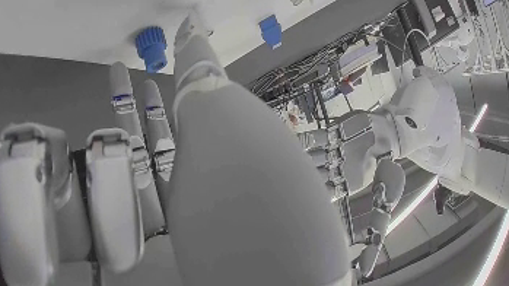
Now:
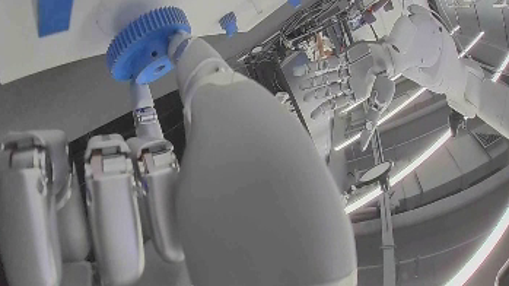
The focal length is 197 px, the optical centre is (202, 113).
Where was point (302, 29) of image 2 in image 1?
[275, 93]
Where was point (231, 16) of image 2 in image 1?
[155, 36]
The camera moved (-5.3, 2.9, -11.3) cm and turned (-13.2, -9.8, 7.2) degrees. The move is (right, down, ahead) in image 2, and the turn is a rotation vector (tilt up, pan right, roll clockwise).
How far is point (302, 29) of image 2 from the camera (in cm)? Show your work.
In image 1: (275, 93)
Lens distortion: too large to triangulate
Depth ≈ 66.3 cm
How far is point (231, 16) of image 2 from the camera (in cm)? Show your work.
In image 1: (155, 36)
Lens distortion: too large to triangulate
Depth ≈ 23.0 cm
